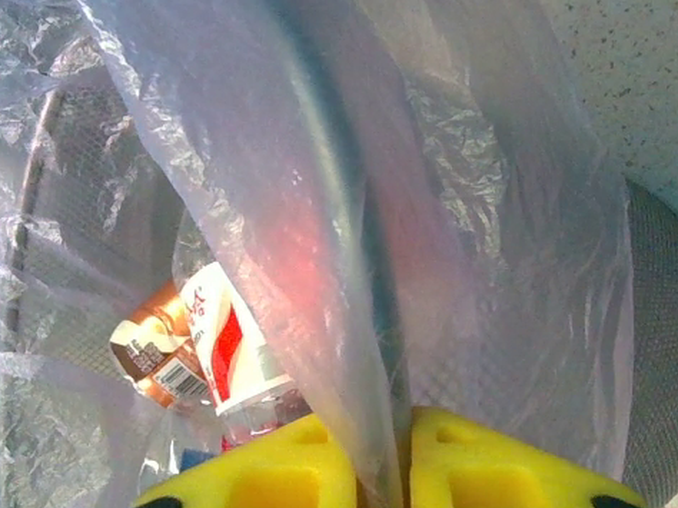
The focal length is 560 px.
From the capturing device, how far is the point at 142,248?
269 millimetres

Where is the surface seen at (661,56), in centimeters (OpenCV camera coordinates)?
(18.8, -11.5, 30.7)

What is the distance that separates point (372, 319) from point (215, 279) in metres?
0.130

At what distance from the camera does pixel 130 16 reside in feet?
0.277

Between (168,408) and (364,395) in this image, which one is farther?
(168,408)

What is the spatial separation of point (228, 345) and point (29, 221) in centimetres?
12.3

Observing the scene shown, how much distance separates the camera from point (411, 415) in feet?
0.260

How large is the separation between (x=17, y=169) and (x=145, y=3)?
0.191m

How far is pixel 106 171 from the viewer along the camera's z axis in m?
0.259

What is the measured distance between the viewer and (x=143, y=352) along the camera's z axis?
248mm

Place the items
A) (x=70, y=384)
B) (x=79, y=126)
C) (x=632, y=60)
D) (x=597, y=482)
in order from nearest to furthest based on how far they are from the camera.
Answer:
(x=597, y=482) → (x=79, y=126) → (x=70, y=384) → (x=632, y=60)

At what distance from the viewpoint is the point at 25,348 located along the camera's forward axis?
0.261 metres

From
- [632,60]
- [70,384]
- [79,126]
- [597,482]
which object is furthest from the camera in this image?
[632,60]

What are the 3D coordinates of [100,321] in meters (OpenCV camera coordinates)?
(-0.110, 0.031, 0.269)

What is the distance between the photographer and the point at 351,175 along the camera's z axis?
77 millimetres

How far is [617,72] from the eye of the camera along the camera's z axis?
32.7 cm

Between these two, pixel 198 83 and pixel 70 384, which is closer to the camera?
pixel 198 83

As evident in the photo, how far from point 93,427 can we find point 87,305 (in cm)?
5.5

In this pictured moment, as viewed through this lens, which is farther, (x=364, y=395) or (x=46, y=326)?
(x=46, y=326)

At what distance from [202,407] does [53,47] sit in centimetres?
15.7

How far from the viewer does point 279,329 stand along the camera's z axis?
0.075m

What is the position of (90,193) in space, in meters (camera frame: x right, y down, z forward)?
(-0.113, -0.028, 0.261)

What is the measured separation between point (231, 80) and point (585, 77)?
0.326 metres
